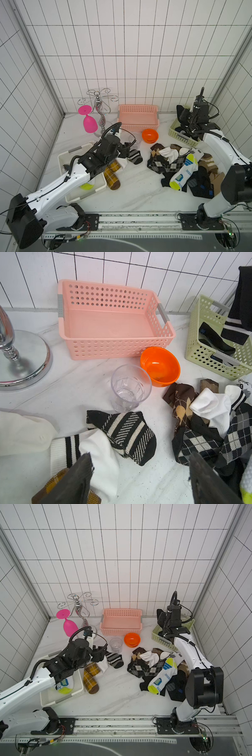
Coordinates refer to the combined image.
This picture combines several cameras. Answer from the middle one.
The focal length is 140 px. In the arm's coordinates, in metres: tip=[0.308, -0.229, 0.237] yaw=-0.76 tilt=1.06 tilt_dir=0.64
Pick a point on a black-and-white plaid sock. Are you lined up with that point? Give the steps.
Black-and-white plaid sock: pixel (123, 429)
Spot straight below the gripper: (105, 468)
Error right in the picture ≈ 0.029 m
Error up in the picture ≈ 0.065 m
Picture right, in the arm's axes = (cos(yaw), sin(yaw)) = (cos(-0.76), sin(-0.76)) = (0.725, -0.689)
Picture up, in the arm's axes = (-sin(yaw), cos(yaw)) = (0.689, 0.725)
Move = error right × picture right + error up × picture up = 0.029 × (0.725, -0.689) + 0.065 × (0.689, 0.725) = (0.066, 0.027) m
Target = tip + move = (0.308, -0.229) + (0.066, 0.027) = (0.374, -0.202) m
Length of the move = √(0.066² + 0.027²) = 0.071 m
Lined up (within 0.02 m)? 0.071 ≥ 0.02, so no
